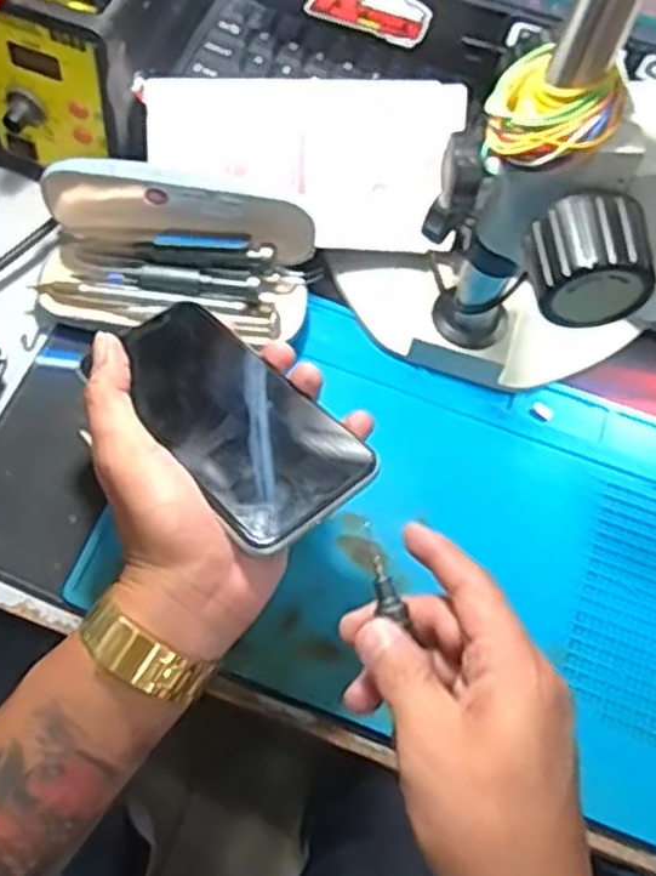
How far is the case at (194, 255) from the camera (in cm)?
51.9
